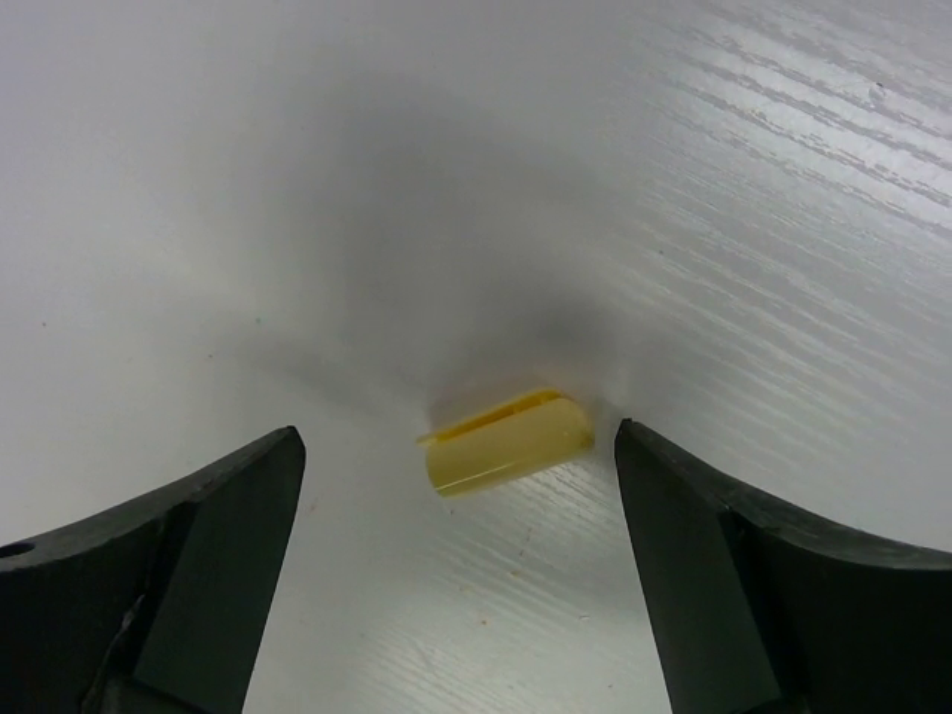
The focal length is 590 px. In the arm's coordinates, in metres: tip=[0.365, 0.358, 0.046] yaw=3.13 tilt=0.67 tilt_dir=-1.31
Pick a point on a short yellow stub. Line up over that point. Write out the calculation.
Short yellow stub: at (540, 430)
Going straight down, the gripper lands at: (468, 423)
Error right in the image ≈ 0.020 m
Error up in the image ≈ 0.001 m
Image right, in the arm's axes = (cos(yaw), sin(yaw)) = (cos(3.13), sin(3.13)) = (-1.000, 0.012)
Image up, in the arm's axes = (-sin(yaw), cos(yaw)) = (-0.012, -1.000)
Move = error right × image right + error up × image up = 0.020 × (-1.000, 0.012) + 0.001 × (-0.012, -1.000) = (-0.020, -0.001) m
Target = tip + move = (0.365, 0.358) + (-0.020, -0.001) = (0.345, 0.357) m
Distance to move = √((-0.020)² + (-0.001)²) = 0.02002 m
Lined up already (within 0.02 m)? 0.02002 ≥ 0.02, so no
